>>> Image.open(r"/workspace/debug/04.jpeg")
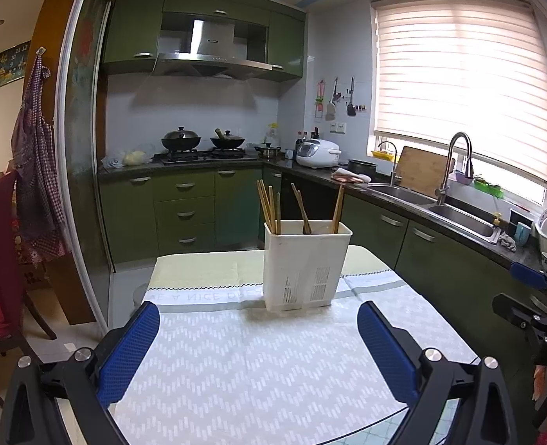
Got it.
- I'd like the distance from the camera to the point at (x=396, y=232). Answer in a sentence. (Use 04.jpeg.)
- The point at (x=396, y=232) has a depth from the camera of 99.3 centimetres.
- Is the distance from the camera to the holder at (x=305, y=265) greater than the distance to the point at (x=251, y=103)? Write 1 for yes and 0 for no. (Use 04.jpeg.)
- 0
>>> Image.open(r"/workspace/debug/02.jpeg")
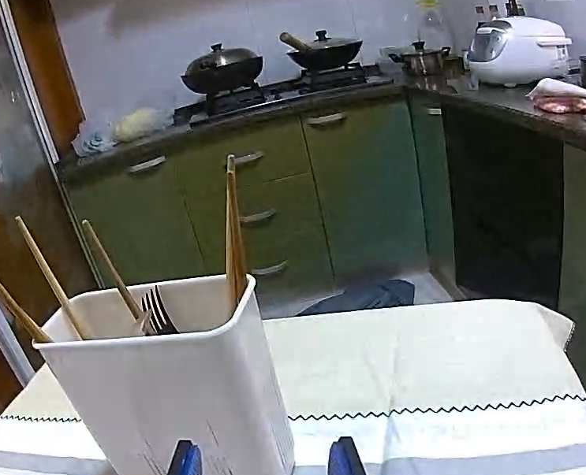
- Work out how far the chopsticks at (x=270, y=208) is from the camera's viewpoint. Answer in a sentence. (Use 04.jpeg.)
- In camera coordinates, the chopsticks at (x=270, y=208) have a depth of 35.8 centimetres.
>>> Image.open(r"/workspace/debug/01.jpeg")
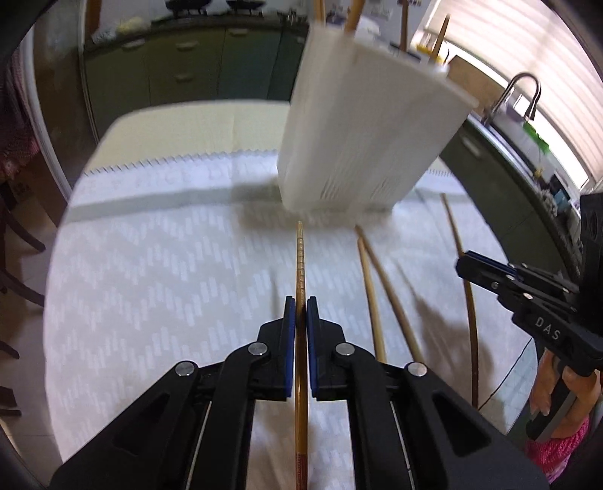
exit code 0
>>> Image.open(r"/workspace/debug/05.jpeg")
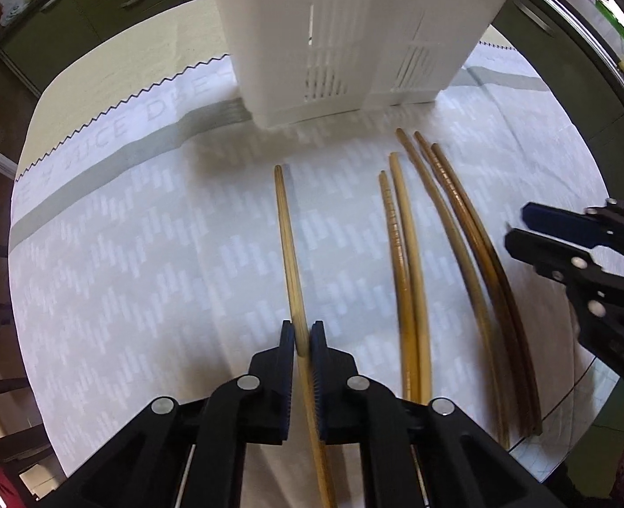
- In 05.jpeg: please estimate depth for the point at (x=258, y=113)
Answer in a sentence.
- Relative to the camera, the point at (x=258, y=113) sits at a depth of 13.1 centimetres.
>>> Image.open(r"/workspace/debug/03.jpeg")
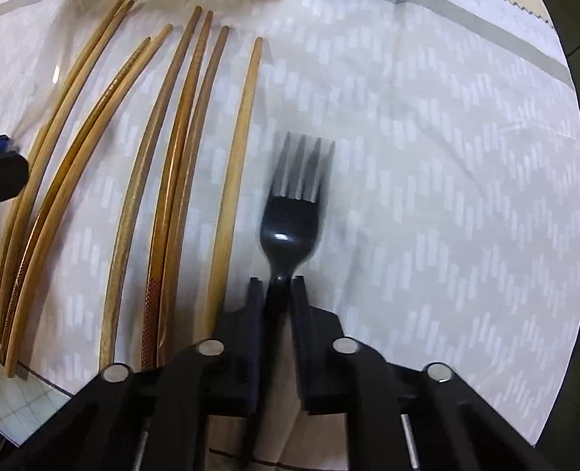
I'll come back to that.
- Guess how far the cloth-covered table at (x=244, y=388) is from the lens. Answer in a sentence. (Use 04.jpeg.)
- Relative to the camera, the cloth-covered table at (x=244, y=388) sits at a depth of 26.8 centimetres.
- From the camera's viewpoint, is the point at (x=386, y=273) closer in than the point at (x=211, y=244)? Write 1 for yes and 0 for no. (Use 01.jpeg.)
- 0
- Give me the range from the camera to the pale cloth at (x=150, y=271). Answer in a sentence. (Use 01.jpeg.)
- The z-distance from the camera to the pale cloth at (x=150, y=271) is 15.0 centimetres.
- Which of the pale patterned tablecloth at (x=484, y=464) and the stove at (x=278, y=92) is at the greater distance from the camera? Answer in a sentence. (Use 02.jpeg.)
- Checking the pale patterned tablecloth at (x=484, y=464) against the stove at (x=278, y=92), the farther from the camera turns out to be the stove.
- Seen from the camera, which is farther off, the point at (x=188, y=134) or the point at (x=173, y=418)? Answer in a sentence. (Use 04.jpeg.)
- Checking the point at (x=188, y=134) against the point at (x=173, y=418), the farther from the camera turns out to be the point at (x=188, y=134).
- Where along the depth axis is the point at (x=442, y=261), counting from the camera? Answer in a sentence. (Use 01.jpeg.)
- Seen from the camera, the point at (x=442, y=261) lies at a depth of 23.2 centimetres.
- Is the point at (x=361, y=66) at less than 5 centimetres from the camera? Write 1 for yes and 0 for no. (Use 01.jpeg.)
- 0
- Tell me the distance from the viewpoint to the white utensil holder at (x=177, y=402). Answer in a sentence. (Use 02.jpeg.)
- The distance between the lens and the white utensil holder at (x=177, y=402) is 26.7 centimetres.
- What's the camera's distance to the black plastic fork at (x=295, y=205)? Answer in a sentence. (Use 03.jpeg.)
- Seen from the camera, the black plastic fork at (x=295, y=205) lies at a depth of 12.4 centimetres.
